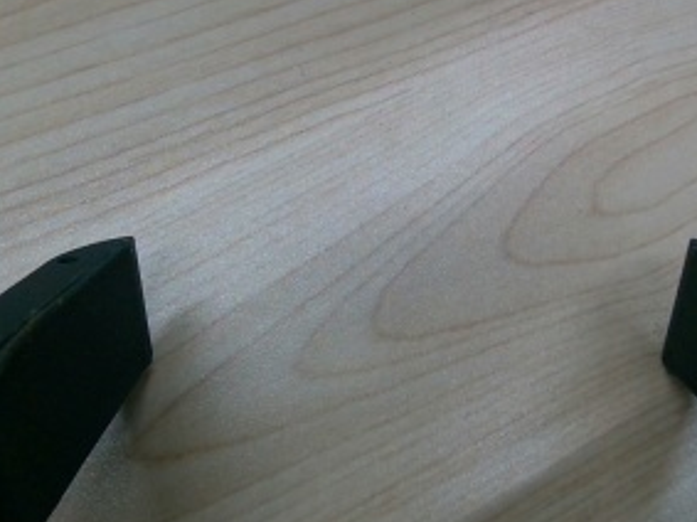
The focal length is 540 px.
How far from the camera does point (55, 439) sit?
0.250 ft

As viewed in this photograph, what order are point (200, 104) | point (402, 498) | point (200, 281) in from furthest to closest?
point (200, 104) → point (200, 281) → point (402, 498)

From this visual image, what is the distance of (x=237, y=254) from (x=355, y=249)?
3.3 centimetres

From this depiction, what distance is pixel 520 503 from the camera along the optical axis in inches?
4.97

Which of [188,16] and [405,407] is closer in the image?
[405,407]

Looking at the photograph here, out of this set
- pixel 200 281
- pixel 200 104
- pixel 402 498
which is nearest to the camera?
pixel 402 498

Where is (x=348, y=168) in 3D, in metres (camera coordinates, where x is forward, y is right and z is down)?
(0.162, 0.000, -0.028)

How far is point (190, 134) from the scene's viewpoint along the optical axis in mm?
167

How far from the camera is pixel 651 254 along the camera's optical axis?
151mm

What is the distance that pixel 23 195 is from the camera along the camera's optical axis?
0.519 ft

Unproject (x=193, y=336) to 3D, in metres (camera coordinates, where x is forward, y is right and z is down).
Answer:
(0.142, -0.041, 0.020)

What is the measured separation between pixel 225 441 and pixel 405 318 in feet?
0.181

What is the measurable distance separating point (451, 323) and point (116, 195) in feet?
0.339

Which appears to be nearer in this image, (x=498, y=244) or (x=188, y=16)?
(x=498, y=244)

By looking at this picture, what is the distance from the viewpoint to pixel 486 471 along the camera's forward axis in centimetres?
12.9

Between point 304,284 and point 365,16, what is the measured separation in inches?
4.00

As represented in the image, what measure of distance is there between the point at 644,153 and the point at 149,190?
0.499 ft

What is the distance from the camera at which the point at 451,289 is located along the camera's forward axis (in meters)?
0.147

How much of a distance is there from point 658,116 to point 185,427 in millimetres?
170

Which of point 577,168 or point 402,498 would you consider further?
point 577,168

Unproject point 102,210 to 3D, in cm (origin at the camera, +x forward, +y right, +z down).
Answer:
(15.6, -7.1, -1.5)

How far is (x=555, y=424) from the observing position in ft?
0.437

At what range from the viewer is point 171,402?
136mm
